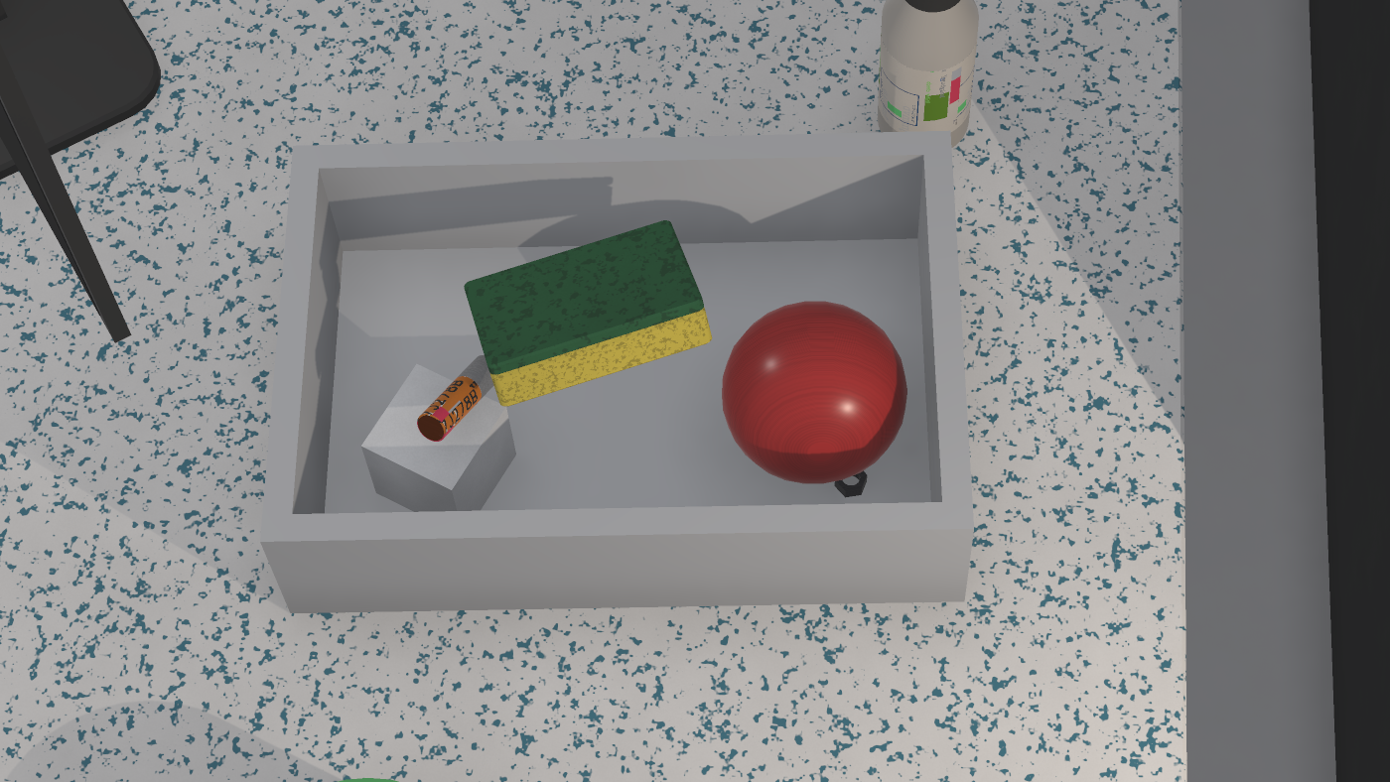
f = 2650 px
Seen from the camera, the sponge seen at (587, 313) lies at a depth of 114.4 centimeters.
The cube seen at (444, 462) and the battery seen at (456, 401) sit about 2.9 centimeters from each other.
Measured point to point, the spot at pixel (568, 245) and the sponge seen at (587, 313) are 12.4 centimeters apart.
